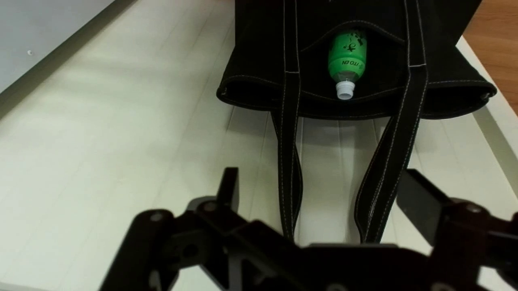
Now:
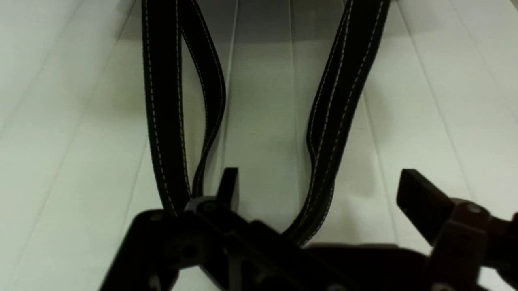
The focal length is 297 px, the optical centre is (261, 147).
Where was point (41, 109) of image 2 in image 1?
[184, 173]
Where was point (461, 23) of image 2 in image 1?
[452, 149]
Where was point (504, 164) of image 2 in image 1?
hidden
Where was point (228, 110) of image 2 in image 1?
[302, 191]
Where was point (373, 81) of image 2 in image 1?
hidden
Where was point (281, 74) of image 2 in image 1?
[335, 170]
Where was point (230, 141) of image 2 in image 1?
[304, 211]
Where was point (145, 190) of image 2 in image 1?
hidden
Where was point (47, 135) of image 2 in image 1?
[190, 192]
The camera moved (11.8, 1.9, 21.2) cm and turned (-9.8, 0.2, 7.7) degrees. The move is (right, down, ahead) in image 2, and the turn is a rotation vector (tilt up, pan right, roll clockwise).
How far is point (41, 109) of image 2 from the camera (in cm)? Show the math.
In image 1: (184, 173)
Lens distortion: small
Without the rotation = (184, 173) rotated by (9.8, -0.2, -7.7) degrees = (184, 132)
Shift in x = 184 - 41 = 143 px
Pixels from centre = 184 - 261 = -77 px
Depth = (focal length × move right - pixels from centre × move ahead) / shift = (297 × 11.8 - (-77) × 21.2) / 143 = (3504.6 - (-1632.4)) / 143 = 5137 / 143 = 35.9 cm
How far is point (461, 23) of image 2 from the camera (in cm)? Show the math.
In image 1: (452, 149)
Lens distortion: small
Without the rotation = (452, 149) rotated by (9.8, -0.2, -7.7) degrees = (450, 72)
Shift in y = 72 - 23 = 49 px
Pixels from centre = 72 - 147 = -75 px
Depth = (focal length × move down - pixels from centre × move ahead) / shift = (297 × 1.9 - (-75) × 21.2) / 49 = (564.3 - (-1590)) / 49 = 2154.3 / 49 = 44.0 cm
